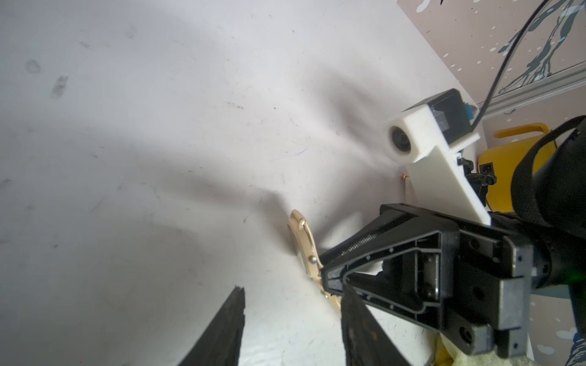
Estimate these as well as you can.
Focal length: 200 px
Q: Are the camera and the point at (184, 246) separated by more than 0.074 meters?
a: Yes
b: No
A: a
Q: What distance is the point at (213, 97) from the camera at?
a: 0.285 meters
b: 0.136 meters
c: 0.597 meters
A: b
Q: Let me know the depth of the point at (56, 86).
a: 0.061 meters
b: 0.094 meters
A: b
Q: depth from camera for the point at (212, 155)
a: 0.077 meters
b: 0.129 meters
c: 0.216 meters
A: b
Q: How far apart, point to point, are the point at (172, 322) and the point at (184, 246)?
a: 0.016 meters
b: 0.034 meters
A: b
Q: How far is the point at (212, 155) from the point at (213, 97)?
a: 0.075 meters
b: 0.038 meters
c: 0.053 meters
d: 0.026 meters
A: b
